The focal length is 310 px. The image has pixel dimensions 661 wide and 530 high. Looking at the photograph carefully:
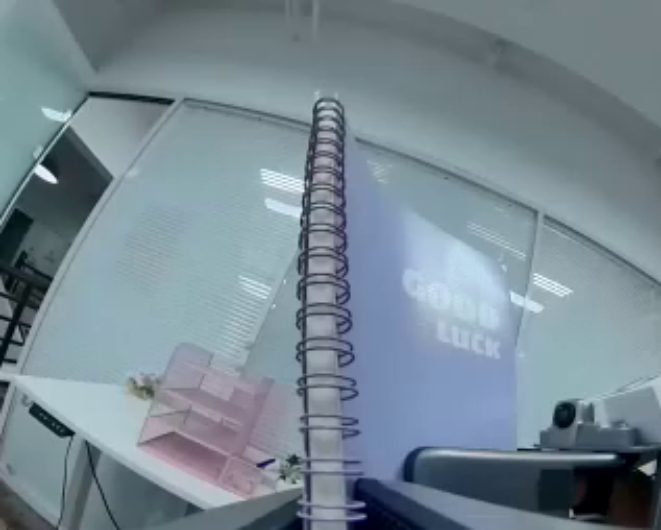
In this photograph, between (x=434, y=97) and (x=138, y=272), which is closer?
(x=138, y=272)

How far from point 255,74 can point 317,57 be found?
1.372ft

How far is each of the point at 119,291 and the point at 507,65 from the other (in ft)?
9.235

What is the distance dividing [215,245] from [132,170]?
2.490 feet

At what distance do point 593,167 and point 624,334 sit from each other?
1083mm

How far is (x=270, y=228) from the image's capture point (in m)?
1.453

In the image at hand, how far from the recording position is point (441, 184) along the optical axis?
1.548 metres

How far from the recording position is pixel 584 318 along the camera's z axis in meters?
1.282

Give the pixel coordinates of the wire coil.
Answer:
(326, 412)

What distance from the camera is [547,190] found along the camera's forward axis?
156.7cm

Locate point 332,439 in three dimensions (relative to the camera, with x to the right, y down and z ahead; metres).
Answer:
(0.000, 0.054, 0.087)

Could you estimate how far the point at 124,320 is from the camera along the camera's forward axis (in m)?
1.265

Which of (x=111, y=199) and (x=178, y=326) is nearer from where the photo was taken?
(x=178, y=326)

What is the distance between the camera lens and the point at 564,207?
153.0cm

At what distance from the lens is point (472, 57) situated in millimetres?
2000

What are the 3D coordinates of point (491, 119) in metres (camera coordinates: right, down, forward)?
(0.957, -0.912, 1.755)

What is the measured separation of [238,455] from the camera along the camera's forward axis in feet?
2.097

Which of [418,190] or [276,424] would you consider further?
[418,190]
